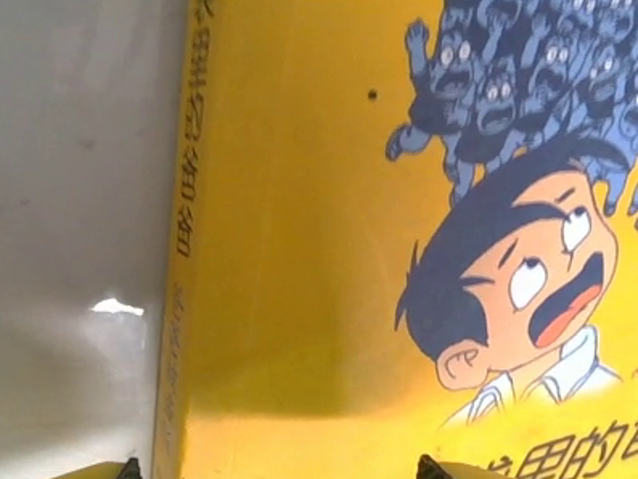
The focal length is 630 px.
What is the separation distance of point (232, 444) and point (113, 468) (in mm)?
18

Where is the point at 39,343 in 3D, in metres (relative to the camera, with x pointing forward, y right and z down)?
(0.087, -0.040, 0.015)

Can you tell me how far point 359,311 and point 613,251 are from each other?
0.049m

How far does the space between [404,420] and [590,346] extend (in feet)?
0.129

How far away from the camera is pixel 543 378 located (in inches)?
4.65

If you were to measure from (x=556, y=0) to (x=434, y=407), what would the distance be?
6.6 centimetres

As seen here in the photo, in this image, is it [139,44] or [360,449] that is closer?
[139,44]

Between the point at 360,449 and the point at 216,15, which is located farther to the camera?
the point at 360,449

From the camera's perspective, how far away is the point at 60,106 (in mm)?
76

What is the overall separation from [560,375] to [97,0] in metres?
0.100

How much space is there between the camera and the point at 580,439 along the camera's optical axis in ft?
0.430

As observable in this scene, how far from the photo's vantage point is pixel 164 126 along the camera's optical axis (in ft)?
0.273

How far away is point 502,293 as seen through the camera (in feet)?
0.345

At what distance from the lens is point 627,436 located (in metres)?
0.138

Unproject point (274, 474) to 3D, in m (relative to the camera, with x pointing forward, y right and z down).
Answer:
(0.100, -0.007, 0.038)

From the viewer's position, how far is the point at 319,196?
8.4 centimetres

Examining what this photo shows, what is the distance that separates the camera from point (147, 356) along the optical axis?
96 mm

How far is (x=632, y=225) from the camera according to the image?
0.366 feet

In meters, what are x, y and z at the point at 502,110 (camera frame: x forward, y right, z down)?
(0.091, 0.025, -0.018)

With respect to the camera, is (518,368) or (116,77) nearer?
(116,77)

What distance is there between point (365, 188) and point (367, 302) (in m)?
0.018
